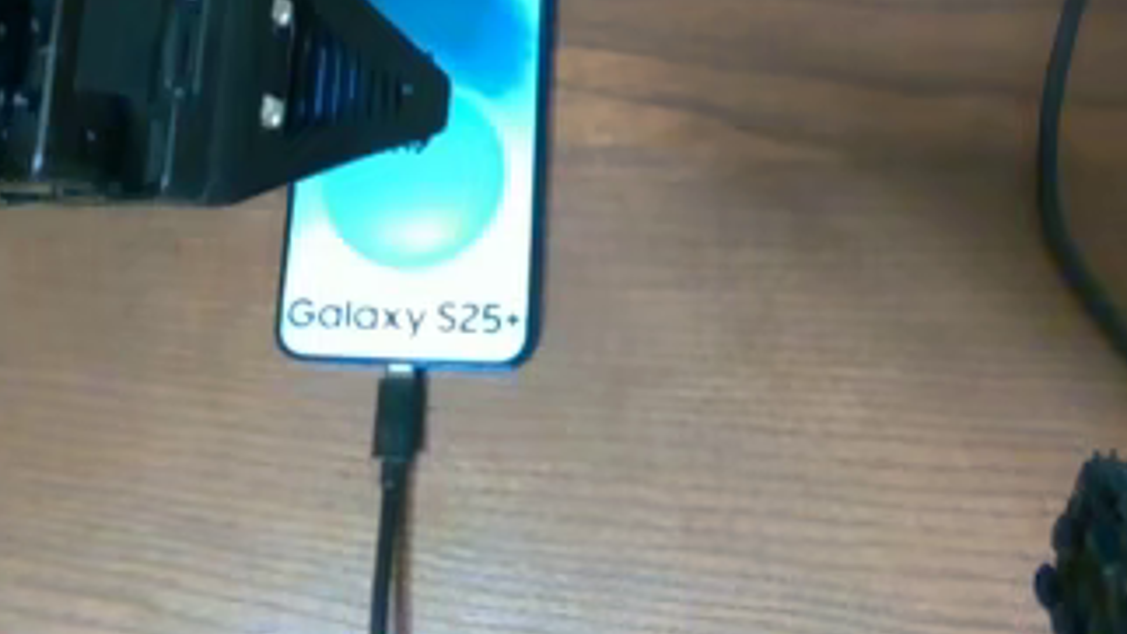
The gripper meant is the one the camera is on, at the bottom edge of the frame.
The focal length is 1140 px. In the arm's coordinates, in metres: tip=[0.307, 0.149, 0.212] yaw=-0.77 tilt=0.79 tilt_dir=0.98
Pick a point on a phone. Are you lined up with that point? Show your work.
Phone: pixel (411, 229)
Spot straight below the gripper: (600, 607)
Error right in the image: about -0.049 m
Error up in the image: about 0.103 m
Image right, in the arm's axes = (cos(yaw), sin(yaw)) = (cos(-0.77), sin(-0.77)) = (0.718, -0.696)
Image up, in the arm's axes = (-sin(yaw), cos(yaw)) = (0.696, 0.718)
Move = error right * image right + error up * image up = -0.049 * (0.718, -0.696) + 0.103 * (0.696, 0.718) = (0.037, 0.108) m
Target = tip + move = (0.307, 0.149) + (0.037, 0.108) = (0.344, 0.257) m
Distance to move = sqrt(0.037^2 + 0.108^2) = 0.114 m
Lined up (within 0.02 m)? 0.114 >= 0.02, so no
